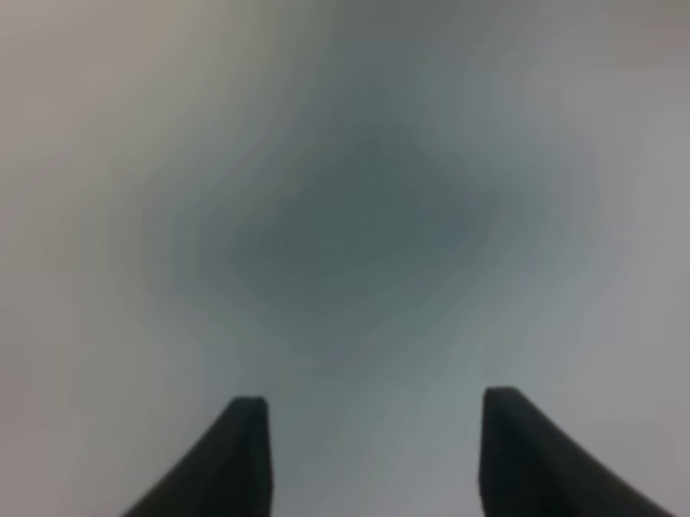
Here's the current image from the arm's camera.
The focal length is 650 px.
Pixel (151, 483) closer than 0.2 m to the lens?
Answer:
yes
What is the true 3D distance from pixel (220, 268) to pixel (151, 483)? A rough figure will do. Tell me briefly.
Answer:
distance from pixel (220, 268) to pixel (151, 483) is roughly 0.15 m
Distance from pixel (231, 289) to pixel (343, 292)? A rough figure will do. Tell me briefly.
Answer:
The Euclidean distance from pixel (343, 292) to pixel (231, 289) measures 0.04 m.
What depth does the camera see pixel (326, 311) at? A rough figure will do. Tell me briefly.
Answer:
The depth of pixel (326, 311) is 0.25 m.
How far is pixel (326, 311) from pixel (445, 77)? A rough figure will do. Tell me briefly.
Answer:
The actual distance between pixel (326, 311) and pixel (445, 77) is close to 0.10 m.
